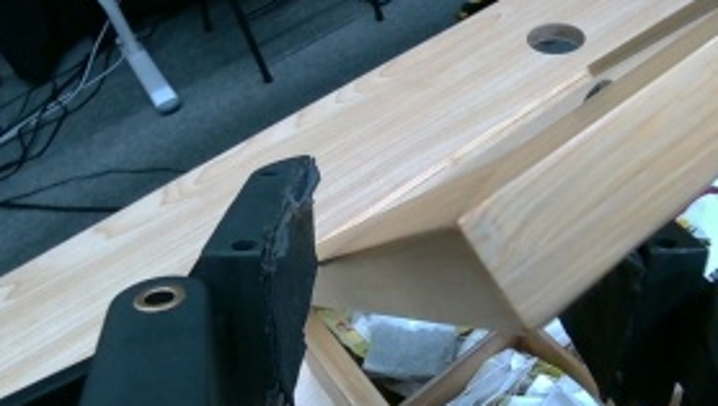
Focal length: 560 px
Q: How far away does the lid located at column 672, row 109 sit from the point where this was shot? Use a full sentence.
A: Looking through the camera, the lid located at column 672, row 109 is about 7 cm away.
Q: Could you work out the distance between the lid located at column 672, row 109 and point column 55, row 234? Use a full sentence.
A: Measured in 3D, the distance from the lid located at column 672, row 109 to point column 55, row 234 is 157 cm.
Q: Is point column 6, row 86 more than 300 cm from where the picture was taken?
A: Nope.
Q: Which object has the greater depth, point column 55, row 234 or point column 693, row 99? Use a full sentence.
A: Checking point column 55, row 234 against point column 693, row 99, the farther from the camera turns out to be point column 55, row 234.
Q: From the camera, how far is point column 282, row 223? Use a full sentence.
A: The camera sees point column 282, row 223 at a depth of 9 cm.
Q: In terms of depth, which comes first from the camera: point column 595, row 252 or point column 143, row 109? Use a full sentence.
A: Of point column 143, row 109 and point column 595, row 252, the one nearer the lens is point column 595, row 252.
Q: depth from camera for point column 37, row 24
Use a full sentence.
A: The distance from the camera to point column 37, row 24 is 188 cm.
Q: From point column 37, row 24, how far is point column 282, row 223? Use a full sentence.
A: The 3D distance between point column 37, row 24 and point column 282, row 223 comes to 214 cm.
